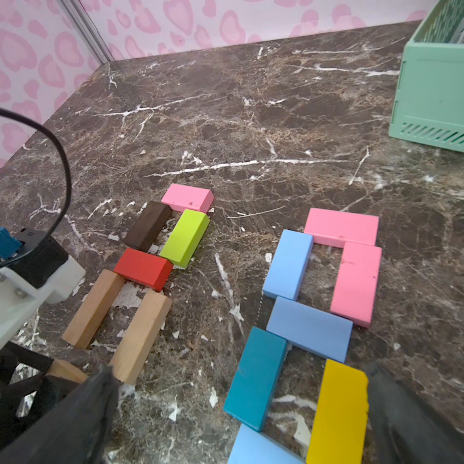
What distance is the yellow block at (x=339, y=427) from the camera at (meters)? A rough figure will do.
0.17 meters.
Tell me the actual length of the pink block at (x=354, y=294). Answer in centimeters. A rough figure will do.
6 centimeters.
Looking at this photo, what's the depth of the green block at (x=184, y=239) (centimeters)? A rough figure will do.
28 centimeters.
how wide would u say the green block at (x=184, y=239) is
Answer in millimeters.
33 millimeters.
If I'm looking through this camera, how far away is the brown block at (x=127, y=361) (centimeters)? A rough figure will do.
23 centimeters.
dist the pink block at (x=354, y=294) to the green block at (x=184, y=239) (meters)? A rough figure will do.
0.17 meters.
